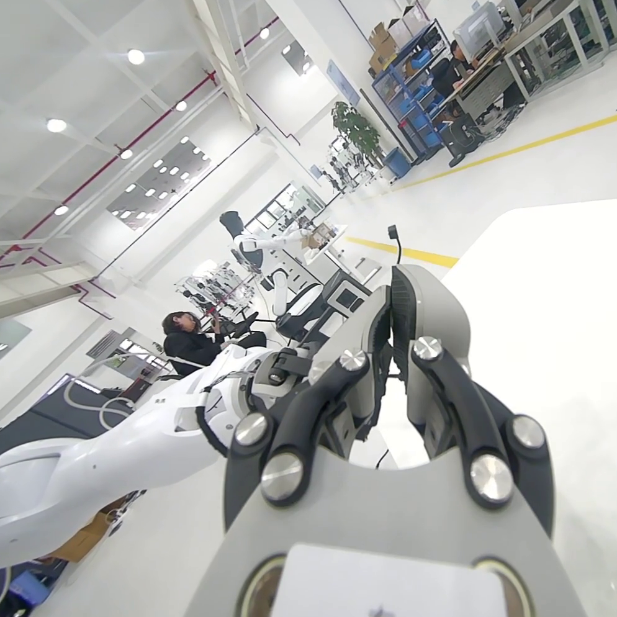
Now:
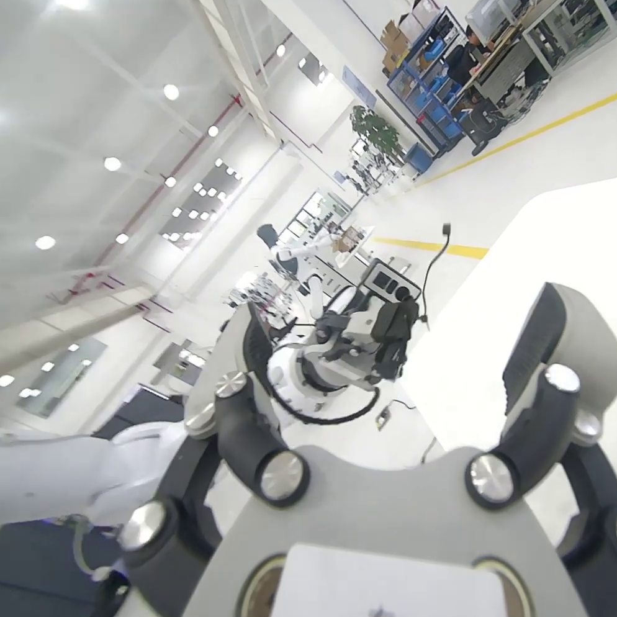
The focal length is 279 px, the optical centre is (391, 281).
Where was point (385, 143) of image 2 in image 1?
[365, 143]
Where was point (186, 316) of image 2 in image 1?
[131, 302]
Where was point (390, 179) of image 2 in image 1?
[368, 179]
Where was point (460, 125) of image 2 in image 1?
[440, 135]
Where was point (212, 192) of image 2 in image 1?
[174, 170]
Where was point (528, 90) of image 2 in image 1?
[505, 111]
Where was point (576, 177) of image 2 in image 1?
[543, 198]
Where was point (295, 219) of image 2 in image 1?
[265, 210]
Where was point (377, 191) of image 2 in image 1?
[354, 190]
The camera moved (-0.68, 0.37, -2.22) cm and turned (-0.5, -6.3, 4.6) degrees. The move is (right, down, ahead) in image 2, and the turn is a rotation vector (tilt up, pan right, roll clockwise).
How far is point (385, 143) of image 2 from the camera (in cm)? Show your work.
In image 1: (365, 143)
Lens distortion: small
Corrected for the turn = (365, 143) rotated by (0.5, 6.3, -4.6) degrees = (385, 142)
Parallax in y = 142 - 143 = -1 px, too small to triangulate
Estimated depth ~ 497.2 cm
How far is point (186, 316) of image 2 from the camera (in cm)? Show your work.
In image 1: (131, 302)
Lens distortion: small
Corrected for the turn = (131, 302) rotated by (0.5, 6.3, -4.6) degrees = (185, 316)
Parallax in x = 185 - 186 = -1 px, too small to triangulate
Estimated depth ~ 600.0 cm
